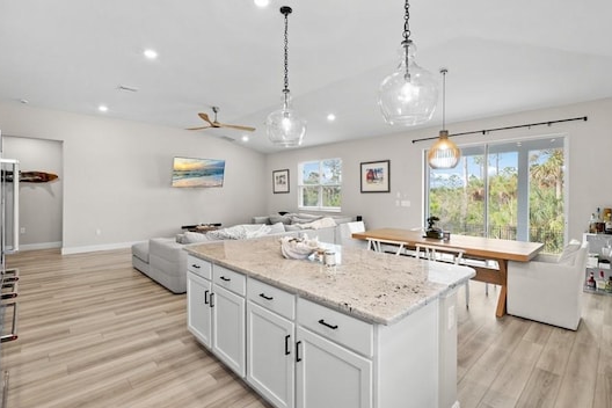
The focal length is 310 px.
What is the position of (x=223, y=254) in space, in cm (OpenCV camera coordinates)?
(-65, 40, 246)

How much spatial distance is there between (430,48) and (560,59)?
1412 millimetres

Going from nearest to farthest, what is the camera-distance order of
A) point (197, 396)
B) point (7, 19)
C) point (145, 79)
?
point (197, 396) → point (7, 19) → point (145, 79)

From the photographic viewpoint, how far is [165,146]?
7783 mm

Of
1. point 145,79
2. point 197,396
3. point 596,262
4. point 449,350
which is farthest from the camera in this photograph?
point 145,79

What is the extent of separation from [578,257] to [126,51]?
17.8 ft

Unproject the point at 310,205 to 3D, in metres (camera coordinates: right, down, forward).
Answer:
(0.13, 0.05, 8.64)

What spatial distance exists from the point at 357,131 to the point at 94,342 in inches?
223

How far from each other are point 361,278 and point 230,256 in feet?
3.57

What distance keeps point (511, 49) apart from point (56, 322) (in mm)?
5552

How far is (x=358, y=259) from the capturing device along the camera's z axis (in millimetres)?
2235

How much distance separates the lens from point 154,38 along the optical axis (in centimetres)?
345

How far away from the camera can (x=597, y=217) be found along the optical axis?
157 inches

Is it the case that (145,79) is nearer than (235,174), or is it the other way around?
(145,79)

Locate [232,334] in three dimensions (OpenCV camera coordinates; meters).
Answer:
(-0.51, 0.91, 2.17)

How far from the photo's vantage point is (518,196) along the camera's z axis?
483 cm

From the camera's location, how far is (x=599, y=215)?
400 centimetres

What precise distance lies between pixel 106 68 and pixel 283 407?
4.79 meters

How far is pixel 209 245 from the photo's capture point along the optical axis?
297cm

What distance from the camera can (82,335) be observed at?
2976mm

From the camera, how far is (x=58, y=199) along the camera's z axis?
25.4 ft

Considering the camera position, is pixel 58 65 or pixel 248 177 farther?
pixel 248 177

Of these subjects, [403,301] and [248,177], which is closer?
[403,301]
